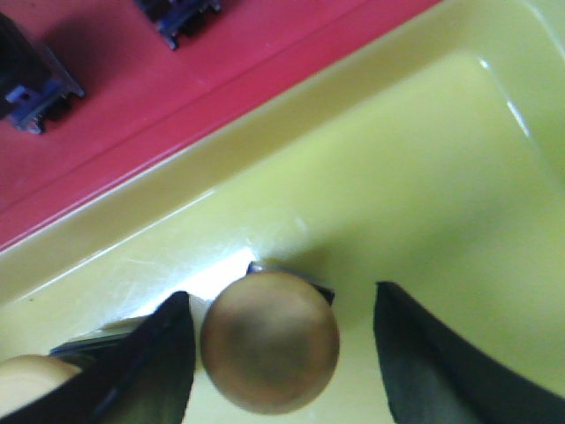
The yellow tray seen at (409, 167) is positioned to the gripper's right.
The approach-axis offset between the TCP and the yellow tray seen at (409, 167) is 9 cm.
